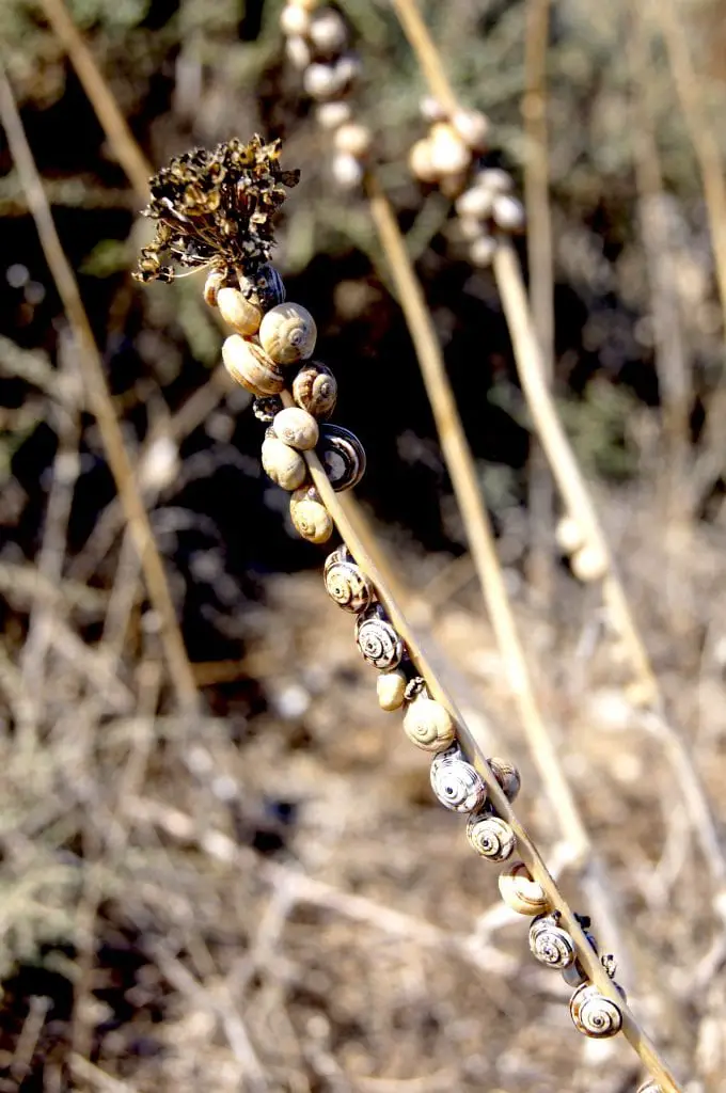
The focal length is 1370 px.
How long is it, the snail shell @ (342, 457)?
(1) 1.3 cm
(2) 2.5 cm
1
Please tell me the depth of the white snail shell @ (457, 782) as seen from the camera.
(1) 27.3 cm
(2) 13.4 cm
1
Give your best guess for how wide the dried flower head @ (217, 210) is.
(1) 1.7 cm
(2) 17.3 cm
(3) 3.6 cm
(4) 7.9 cm
3
How far is it from the snail shell @ (342, 457) over to the white snail shell @ (457, 782)?
(1) 3.7 cm
(2) 6.9 cm
2
How big is the white snail shell @ (457, 782) along its longest side in cm?
1.3 cm
